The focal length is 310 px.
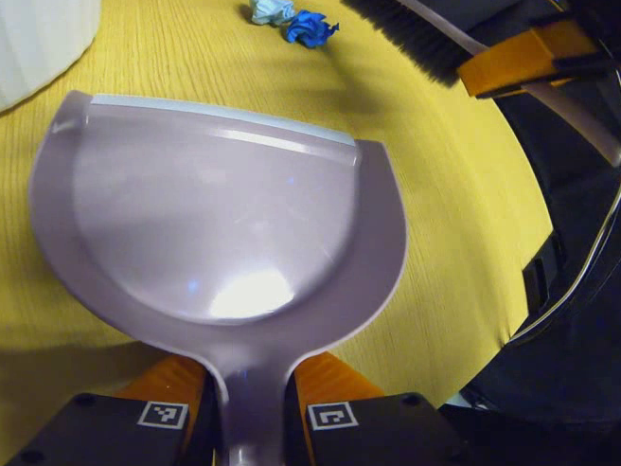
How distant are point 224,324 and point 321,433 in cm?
8.5

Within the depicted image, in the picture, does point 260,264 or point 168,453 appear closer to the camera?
point 168,453

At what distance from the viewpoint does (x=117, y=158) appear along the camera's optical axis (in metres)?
0.131

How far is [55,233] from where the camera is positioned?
0.313 ft

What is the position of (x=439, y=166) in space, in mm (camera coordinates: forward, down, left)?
(294, -78, -139)

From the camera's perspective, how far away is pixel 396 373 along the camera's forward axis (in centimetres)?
20.9

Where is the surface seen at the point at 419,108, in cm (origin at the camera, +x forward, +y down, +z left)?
(31.1, -16.0, -13.4)

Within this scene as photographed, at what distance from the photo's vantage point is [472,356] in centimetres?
25.9

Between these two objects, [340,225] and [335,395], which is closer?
[335,395]

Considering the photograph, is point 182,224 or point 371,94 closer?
point 182,224

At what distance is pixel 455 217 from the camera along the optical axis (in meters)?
0.285

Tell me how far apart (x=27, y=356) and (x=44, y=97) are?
0.659ft

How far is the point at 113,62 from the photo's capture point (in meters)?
0.161

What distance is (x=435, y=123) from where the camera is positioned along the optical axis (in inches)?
12.49

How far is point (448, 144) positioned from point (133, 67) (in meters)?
0.328

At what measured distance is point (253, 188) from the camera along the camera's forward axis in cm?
16.2

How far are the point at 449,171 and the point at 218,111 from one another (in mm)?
250

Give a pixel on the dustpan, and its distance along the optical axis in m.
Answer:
(221, 206), 0.153 m
